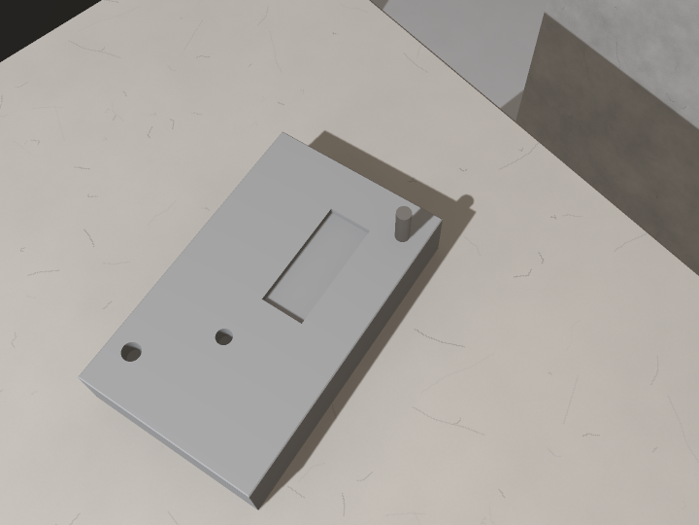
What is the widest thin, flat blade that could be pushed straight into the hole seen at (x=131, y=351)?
Around 8 millimetres.

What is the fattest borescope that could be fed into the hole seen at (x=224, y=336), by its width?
Around 7 millimetres.

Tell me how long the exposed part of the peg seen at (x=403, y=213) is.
Around 19 millimetres.

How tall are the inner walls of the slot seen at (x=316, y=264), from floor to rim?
Around 3 millimetres.

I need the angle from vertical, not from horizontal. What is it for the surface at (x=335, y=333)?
Around 90°.

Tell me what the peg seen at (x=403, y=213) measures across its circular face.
Around 7 millimetres.

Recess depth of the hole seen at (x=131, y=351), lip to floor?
Around 8 millimetres.

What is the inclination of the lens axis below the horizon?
Around 64°.

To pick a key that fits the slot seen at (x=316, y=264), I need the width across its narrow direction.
Around 20 millimetres.

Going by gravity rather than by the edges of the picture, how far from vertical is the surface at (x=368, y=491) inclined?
Around 90°.

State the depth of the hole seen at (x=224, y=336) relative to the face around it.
Around 8 millimetres.

